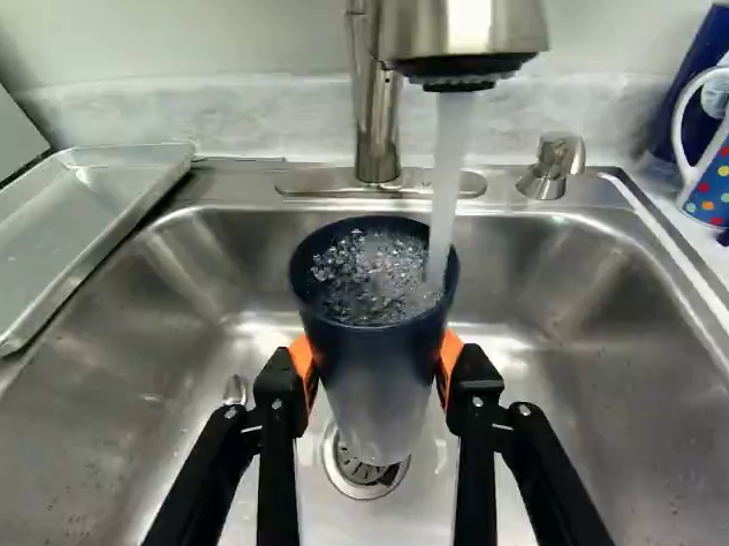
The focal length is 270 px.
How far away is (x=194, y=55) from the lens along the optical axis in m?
0.365

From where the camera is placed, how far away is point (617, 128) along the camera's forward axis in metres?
0.336

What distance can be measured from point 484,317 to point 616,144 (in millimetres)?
284

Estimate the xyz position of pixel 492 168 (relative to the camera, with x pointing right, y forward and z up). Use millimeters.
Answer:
(167, 360, 136)

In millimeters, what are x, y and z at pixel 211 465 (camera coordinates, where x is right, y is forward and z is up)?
(-55, 97, -70)

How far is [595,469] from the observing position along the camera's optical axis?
27.1 centimetres

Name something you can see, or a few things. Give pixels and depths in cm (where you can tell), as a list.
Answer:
- metal tray [95, 221]: 33.4 cm
- drain [365, 477]: 32.3 cm
- dark cup [381, 383]
- water stream [448, 169]

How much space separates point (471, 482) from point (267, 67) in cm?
46.3

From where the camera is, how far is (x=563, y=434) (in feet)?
1.029

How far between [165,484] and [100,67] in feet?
1.795

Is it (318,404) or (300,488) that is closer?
(300,488)

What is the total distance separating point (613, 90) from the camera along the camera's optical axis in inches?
12.30

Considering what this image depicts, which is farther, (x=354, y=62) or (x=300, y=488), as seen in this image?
(x=300, y=488)

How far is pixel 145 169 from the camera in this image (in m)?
0.411

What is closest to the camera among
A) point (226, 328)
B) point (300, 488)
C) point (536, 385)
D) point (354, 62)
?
point (354, 62)

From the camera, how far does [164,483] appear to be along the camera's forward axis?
0.312 meters

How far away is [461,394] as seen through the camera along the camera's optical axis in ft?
0.404

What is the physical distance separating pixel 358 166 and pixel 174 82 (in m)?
0.276
